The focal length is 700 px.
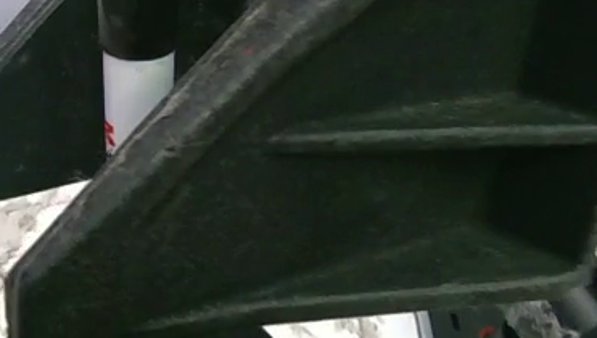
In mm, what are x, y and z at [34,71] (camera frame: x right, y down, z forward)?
(-44, -16, 111)

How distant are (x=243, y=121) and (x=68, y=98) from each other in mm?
51

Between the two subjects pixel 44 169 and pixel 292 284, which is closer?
pixel 292 284

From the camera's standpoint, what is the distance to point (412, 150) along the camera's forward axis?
0.090 m

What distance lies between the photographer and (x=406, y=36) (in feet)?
0.286

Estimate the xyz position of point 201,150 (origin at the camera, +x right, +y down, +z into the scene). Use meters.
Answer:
(-0.011, -0.002, 0.076)

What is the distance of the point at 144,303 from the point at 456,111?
0.153ft

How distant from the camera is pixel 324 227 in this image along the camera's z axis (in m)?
0.091

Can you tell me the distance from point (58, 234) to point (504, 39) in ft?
0.204

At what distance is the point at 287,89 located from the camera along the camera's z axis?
8.0 cm

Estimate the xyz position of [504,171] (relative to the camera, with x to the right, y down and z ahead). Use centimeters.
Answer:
(2.9, 0.0, 10.6)

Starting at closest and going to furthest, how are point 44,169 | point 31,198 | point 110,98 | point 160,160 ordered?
1. point 160,160
2. point 110,98
3. point 44,169
4. point 31,198

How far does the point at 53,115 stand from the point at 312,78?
0.181 feet

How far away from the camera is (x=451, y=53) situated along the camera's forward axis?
0.303ft

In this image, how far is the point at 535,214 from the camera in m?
0.105

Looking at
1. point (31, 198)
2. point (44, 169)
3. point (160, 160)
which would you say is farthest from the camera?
point (31, 198)

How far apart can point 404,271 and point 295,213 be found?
20 millimetres

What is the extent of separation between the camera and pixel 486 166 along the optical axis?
0.105 m

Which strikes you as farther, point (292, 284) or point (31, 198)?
point (31, 198)

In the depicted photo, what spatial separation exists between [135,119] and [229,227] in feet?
0.080

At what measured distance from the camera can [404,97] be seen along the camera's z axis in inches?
3.58

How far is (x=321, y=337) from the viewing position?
1.676 ft

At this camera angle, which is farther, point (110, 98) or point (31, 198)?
point (31, 198)
